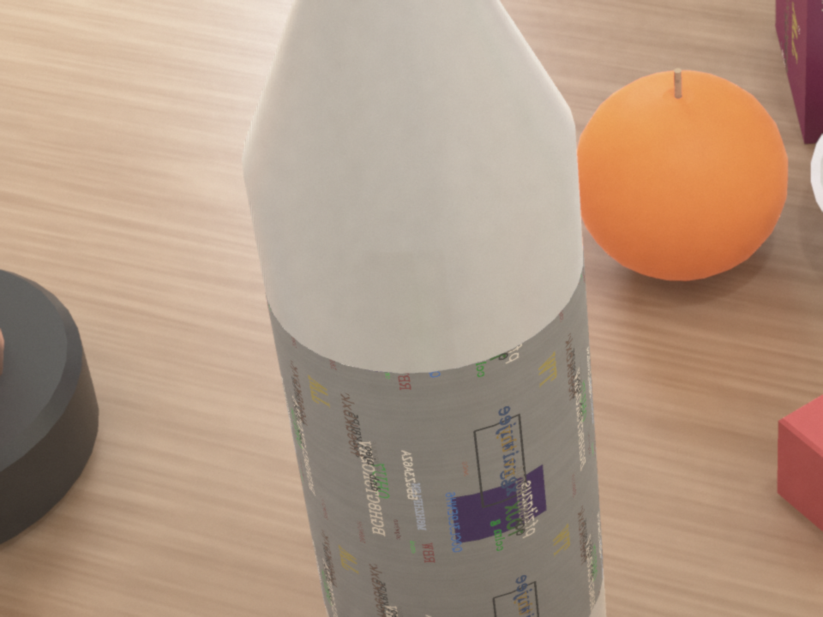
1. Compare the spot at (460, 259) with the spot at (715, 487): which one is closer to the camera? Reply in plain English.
The spot at (460, 259) is nearer.
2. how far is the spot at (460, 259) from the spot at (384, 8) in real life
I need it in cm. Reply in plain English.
About 5.7cm, straight-line.
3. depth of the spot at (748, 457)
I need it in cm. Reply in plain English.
Around 67.8cm.
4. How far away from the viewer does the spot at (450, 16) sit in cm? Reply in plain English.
Roughly 46.5cm.
